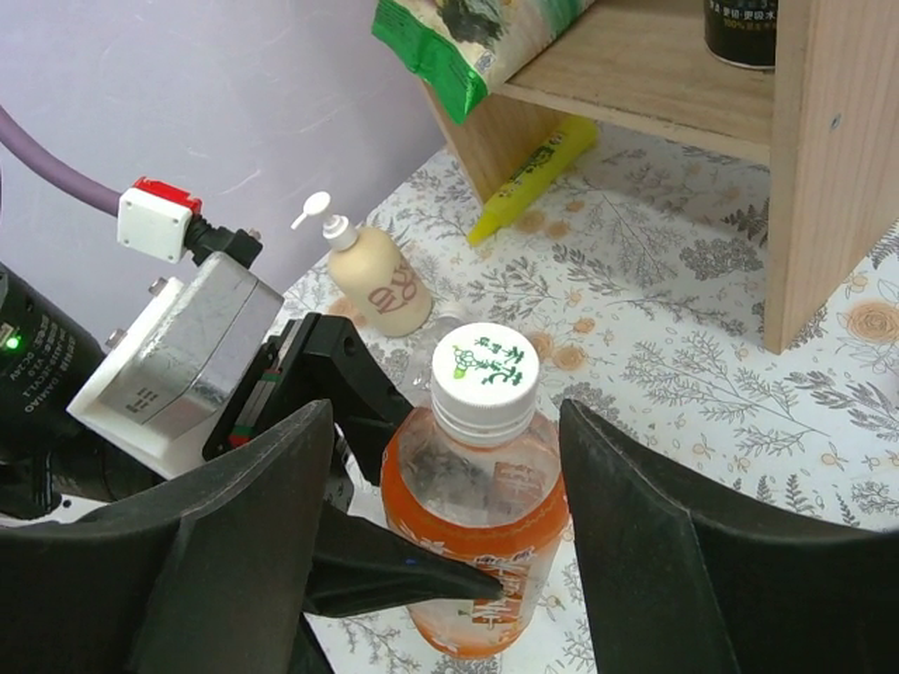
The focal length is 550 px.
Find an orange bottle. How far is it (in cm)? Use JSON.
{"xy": [472, 490], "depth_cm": 17.2}
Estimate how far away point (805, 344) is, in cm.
45.5
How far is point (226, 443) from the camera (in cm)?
18.5
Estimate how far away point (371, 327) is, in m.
0.679
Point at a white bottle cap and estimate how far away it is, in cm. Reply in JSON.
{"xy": [485, 365], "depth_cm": 14.7}
